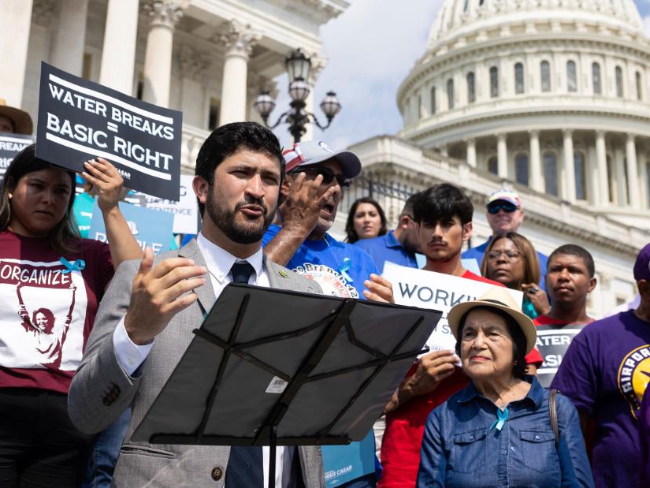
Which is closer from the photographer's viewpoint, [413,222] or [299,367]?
[299,367]

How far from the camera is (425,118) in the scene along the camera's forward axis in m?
78.0

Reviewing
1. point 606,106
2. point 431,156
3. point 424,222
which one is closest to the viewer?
point 424,222

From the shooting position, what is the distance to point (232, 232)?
320 cm

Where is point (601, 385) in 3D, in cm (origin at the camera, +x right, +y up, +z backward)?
(152, -78, -450)

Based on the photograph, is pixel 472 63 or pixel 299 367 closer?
pixel 299 367

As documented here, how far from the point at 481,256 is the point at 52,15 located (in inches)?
888

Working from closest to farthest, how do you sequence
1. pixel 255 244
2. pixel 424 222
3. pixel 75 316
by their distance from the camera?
pixel 255 244, pixel 75 316, pixel 424 222

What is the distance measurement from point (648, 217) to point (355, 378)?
233 feet

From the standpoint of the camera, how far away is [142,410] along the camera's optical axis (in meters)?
2.91

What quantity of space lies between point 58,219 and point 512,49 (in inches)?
2919

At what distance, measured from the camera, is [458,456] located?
3923 mm

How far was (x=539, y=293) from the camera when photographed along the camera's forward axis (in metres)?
6.56

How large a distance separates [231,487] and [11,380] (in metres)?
1.42

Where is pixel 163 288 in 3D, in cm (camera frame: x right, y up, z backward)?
(-50, -14, -256)

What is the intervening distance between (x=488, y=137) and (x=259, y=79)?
143ft

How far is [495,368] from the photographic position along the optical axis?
13.3 feet

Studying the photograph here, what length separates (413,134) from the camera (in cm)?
7663

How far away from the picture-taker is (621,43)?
244 feet

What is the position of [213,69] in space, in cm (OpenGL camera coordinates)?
(-418, 655, -3083)

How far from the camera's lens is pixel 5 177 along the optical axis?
433 centimetres

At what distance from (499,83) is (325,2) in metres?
47.1

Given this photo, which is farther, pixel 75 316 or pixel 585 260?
pixel 585 260
